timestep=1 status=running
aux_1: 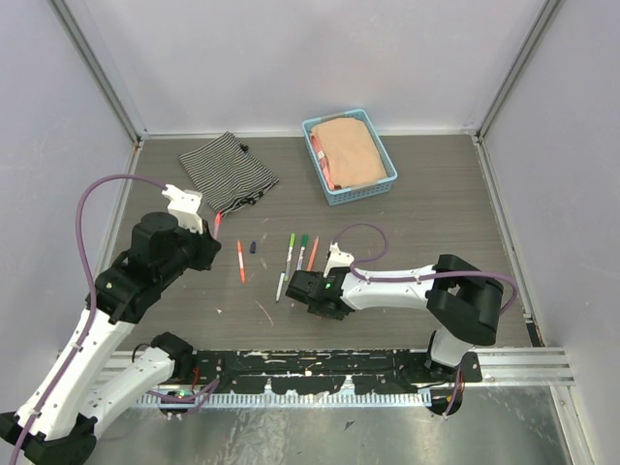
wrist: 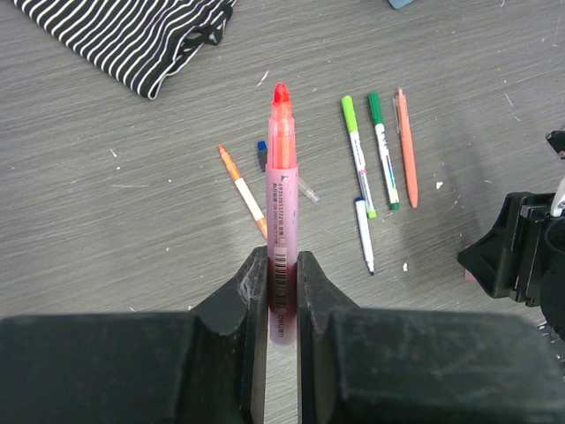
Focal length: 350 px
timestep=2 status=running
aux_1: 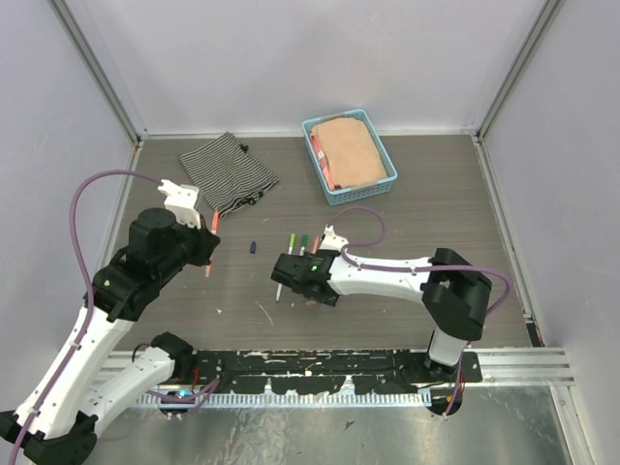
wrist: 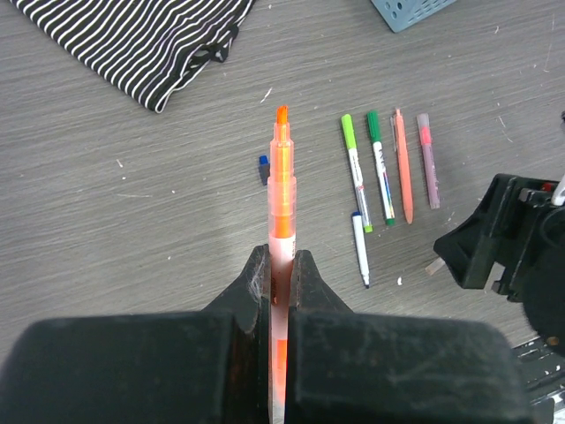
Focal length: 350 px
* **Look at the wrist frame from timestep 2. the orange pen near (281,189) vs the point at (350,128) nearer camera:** orange pen near (281,189)
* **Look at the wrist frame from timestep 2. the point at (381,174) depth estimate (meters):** 0.408
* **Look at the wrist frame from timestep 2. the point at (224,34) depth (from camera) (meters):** 0.410
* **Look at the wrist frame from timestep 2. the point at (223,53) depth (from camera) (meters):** 0.409
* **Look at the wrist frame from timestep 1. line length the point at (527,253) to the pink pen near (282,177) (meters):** 0.273
